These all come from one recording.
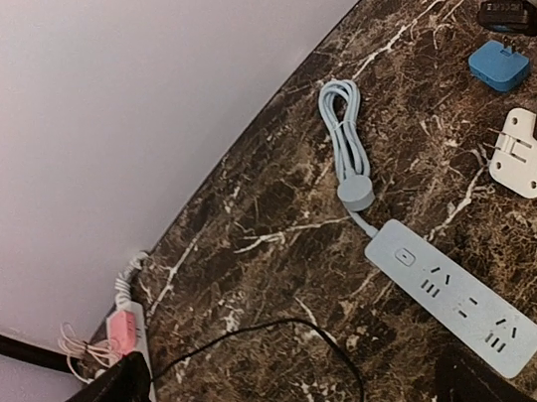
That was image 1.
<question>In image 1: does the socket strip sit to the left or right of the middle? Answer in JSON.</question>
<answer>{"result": "right"}</answer>
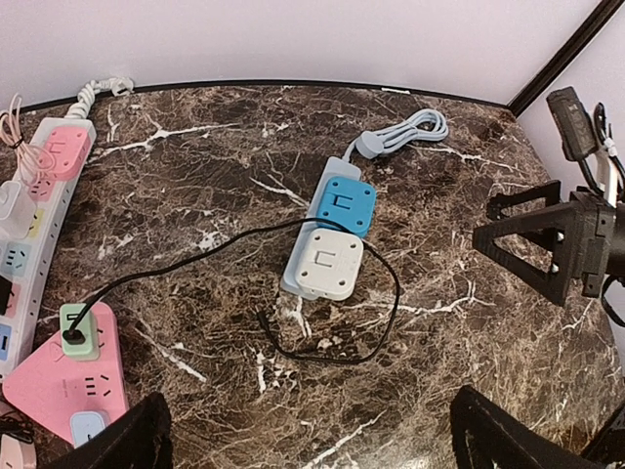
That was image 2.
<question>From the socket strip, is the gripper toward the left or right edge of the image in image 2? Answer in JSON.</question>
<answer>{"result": "right"}</answer>
